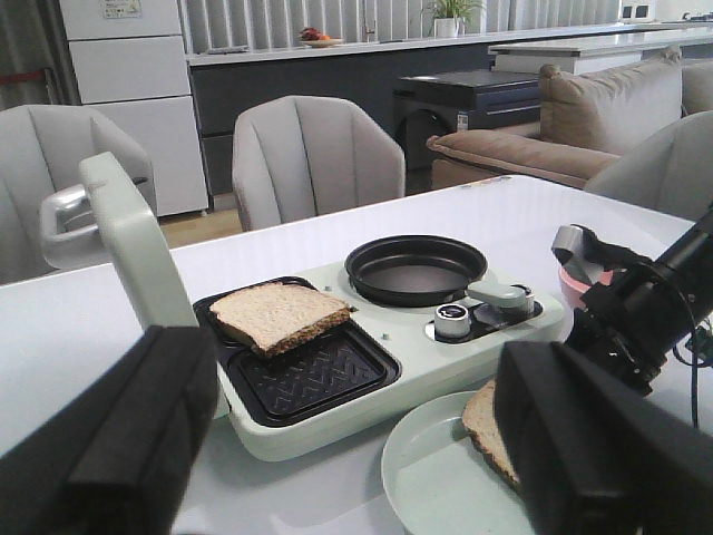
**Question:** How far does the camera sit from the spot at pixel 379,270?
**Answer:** 67.6 cm

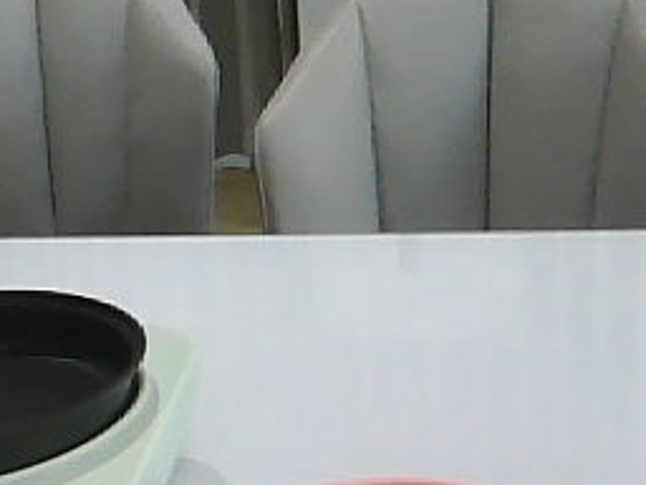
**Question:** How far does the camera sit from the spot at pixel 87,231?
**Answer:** 185.7 cm

